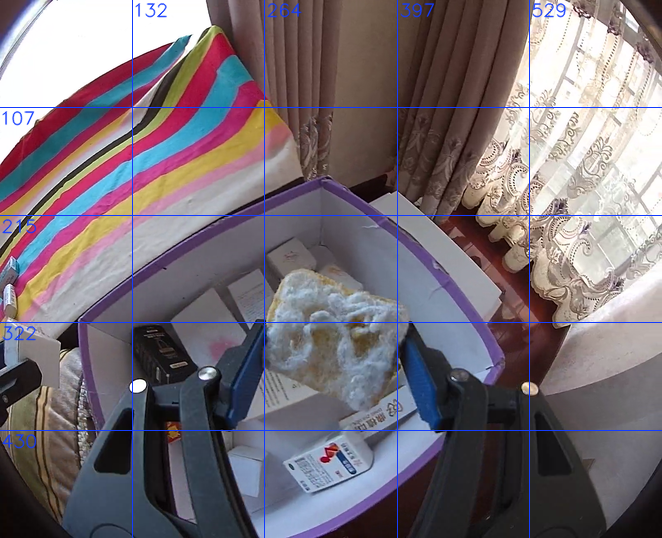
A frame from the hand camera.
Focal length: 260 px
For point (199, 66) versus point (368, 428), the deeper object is point (199, 66).
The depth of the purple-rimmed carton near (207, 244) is 209 millimetres.
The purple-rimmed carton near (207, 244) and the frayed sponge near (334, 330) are 164 millimetres apart.
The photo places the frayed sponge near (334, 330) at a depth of 100 millimetres.
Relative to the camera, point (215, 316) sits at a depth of 238 millimetres.
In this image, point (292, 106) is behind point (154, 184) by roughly 266 millimetres.
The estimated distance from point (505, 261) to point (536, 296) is 397 millimetres.
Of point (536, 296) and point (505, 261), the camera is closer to point (505, 261).
